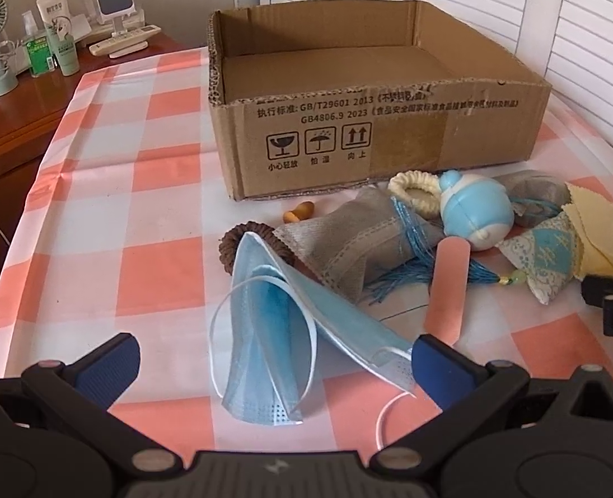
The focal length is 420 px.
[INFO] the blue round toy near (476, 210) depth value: 22.4 centimetres.
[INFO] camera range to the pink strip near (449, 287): 22.0 centimetres.
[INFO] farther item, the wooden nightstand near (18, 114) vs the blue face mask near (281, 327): The wooden nightstand.
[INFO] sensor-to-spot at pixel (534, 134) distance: 28.6 centimetres.
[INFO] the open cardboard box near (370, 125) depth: 25.3 centimetres.
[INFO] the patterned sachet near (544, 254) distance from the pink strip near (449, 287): 6.8 centimetres.
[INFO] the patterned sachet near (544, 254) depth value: 22.4 centimetres.
